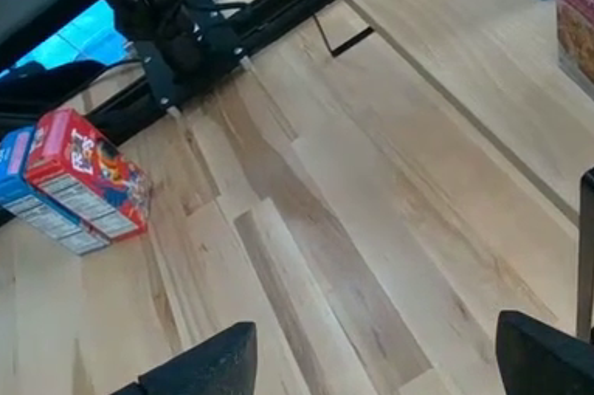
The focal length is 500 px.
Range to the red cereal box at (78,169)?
18.3 inches
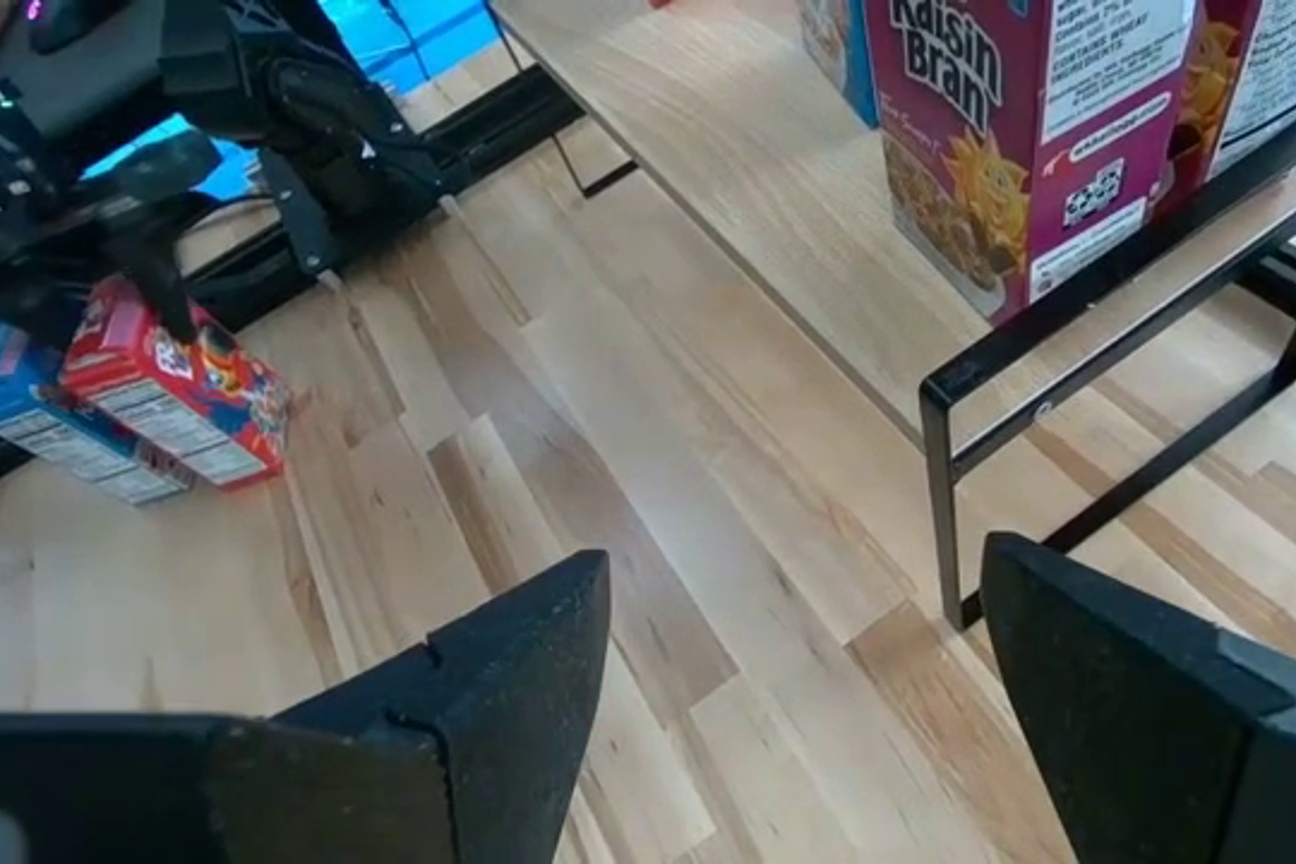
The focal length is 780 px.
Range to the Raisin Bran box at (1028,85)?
6.3 inches
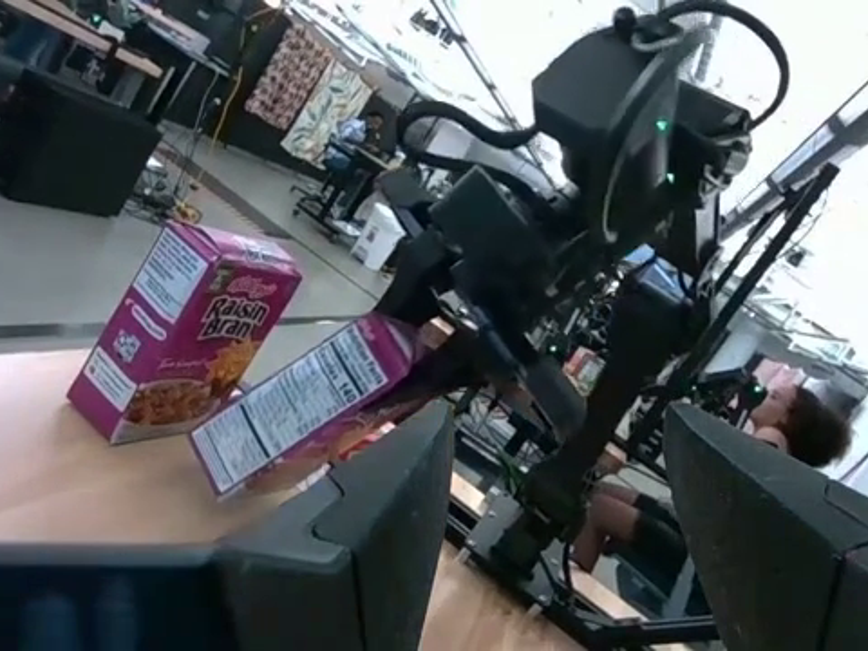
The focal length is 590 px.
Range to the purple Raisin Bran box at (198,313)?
12.1 inches
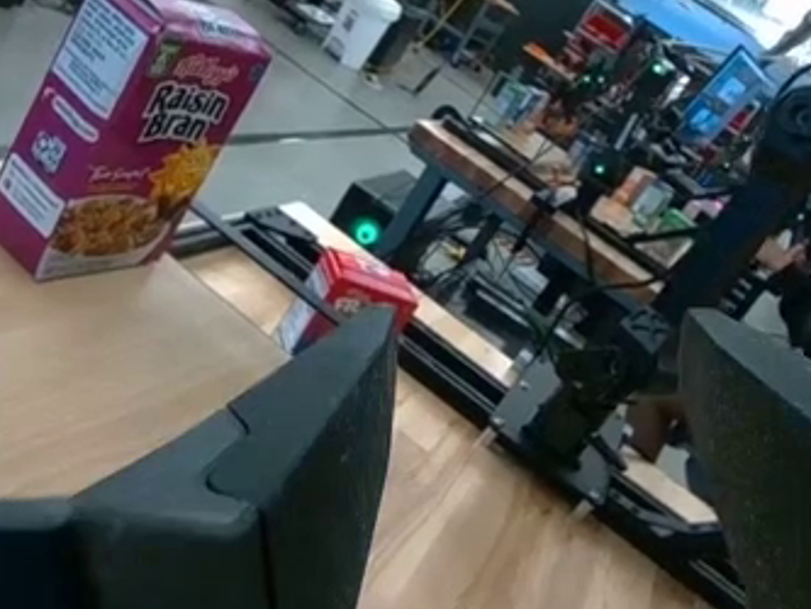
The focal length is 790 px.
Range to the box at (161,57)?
11.9 inches
